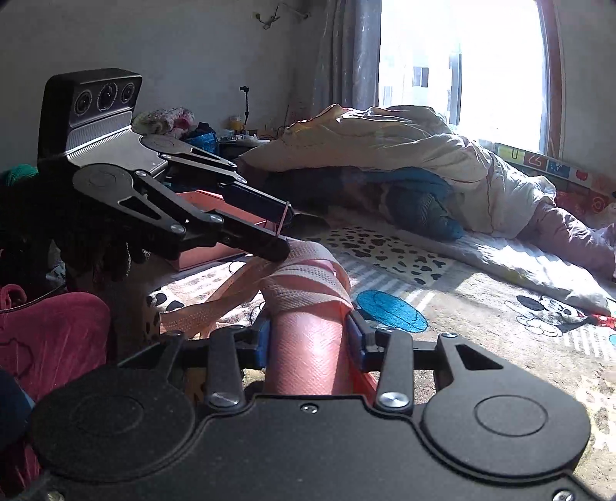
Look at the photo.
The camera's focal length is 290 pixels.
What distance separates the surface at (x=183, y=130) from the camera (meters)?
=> I'd say 1.50 m.
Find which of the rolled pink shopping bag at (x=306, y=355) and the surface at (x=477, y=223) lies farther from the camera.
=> It would be the surface at (x=477, y=223).
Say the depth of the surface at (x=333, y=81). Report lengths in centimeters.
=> I'd estimate 209 cm.
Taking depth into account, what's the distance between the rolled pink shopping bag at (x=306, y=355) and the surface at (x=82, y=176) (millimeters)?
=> roughly 153 mm
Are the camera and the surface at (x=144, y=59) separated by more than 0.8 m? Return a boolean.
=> True
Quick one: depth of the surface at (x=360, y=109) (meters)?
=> Estimated at 2.00 m.
